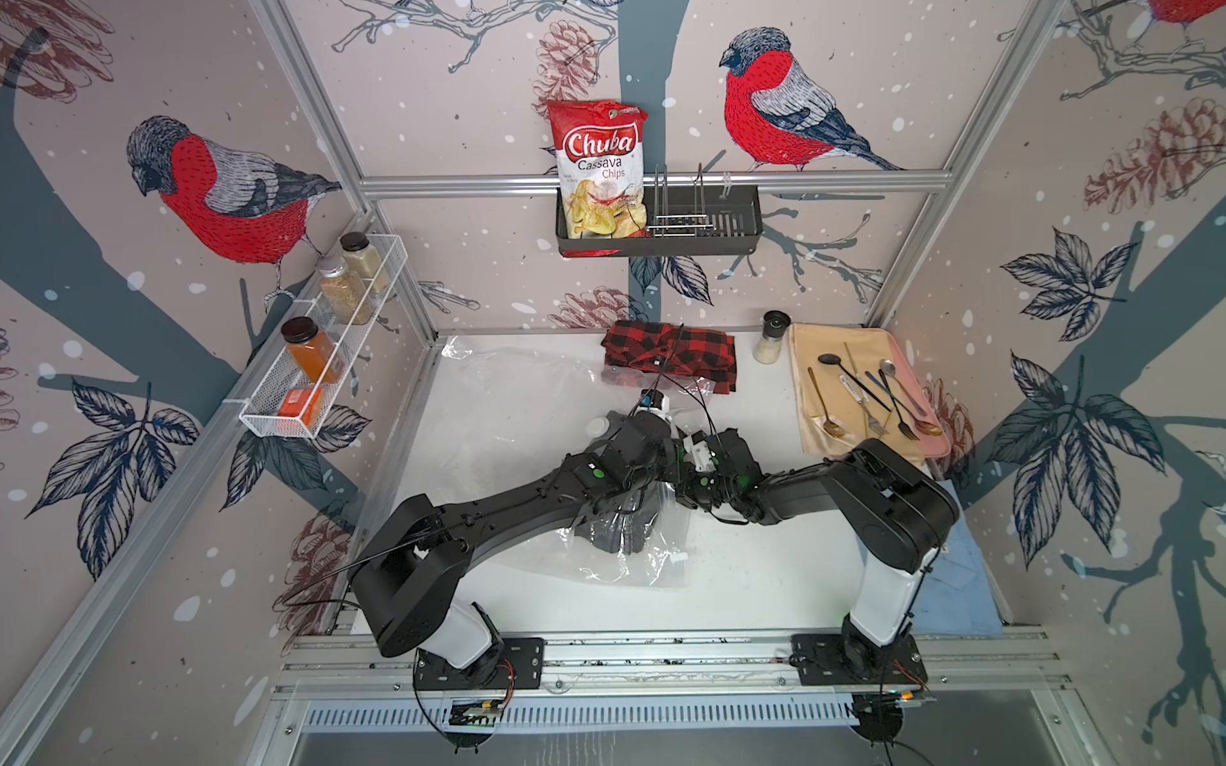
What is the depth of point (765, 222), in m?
1.069
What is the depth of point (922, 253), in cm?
106.7
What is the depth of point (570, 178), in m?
0.857
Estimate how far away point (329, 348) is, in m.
0.711
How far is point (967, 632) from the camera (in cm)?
77.1
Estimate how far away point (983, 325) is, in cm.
91.3
